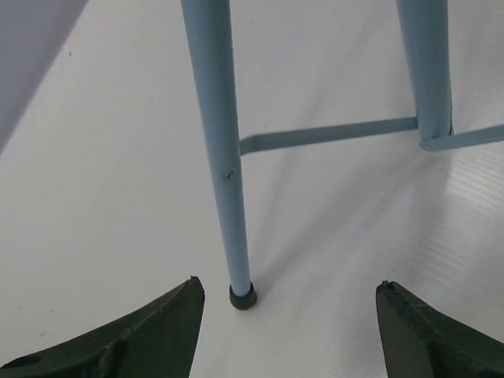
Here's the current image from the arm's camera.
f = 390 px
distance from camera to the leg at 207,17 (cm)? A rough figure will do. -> 11 centimetres
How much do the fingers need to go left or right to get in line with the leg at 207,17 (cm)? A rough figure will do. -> left 2 centimetres
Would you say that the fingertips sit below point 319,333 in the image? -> no
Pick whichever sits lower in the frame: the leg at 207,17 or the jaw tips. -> the jaw tips
